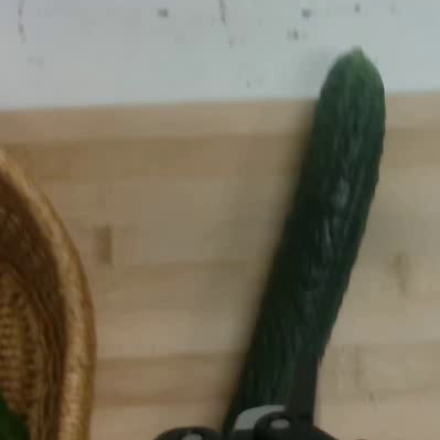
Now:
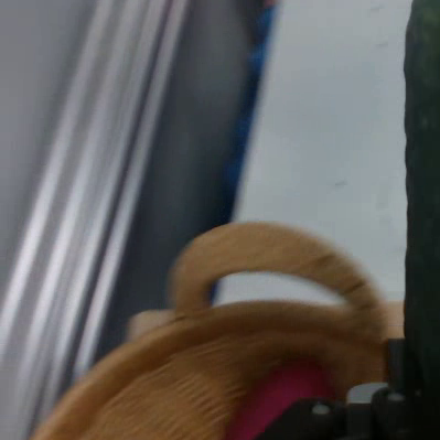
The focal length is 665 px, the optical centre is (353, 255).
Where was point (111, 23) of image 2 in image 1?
out of view
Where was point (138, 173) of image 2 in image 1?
out of view
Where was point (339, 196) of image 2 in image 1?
out of view
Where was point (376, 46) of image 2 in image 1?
out of view
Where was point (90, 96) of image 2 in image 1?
out of view
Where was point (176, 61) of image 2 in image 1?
out of view
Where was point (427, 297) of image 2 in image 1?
moved
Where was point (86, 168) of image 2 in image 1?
out of view
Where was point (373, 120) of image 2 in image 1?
out of view
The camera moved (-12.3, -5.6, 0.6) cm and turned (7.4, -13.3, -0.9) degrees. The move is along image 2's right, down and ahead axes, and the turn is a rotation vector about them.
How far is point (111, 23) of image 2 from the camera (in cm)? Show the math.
Same point in image 1: out of view, so can't triangulate
Estimated depth ~ 56.0 cm
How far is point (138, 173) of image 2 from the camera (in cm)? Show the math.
Same point in image 1: out of view, so can't triangulate
Estimated depth ~ 56.1 cm
